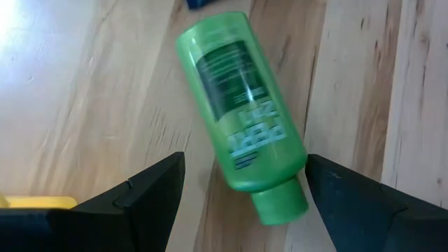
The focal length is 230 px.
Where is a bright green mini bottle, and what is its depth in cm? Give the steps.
Location: (260, 151)
Endpoints: (204, 20), (289, 221)
Span in pixels = √((289 − 204)² + (221 − 20)²) = 218 px
Actual span ≈ 9.8 cm
Distance = focal length × actual span ÷ span in pixels = 230 × 9.8 ÷ 218 = 10.3 cm
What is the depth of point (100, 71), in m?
0.13
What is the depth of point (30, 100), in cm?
12.3
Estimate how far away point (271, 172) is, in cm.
9.4
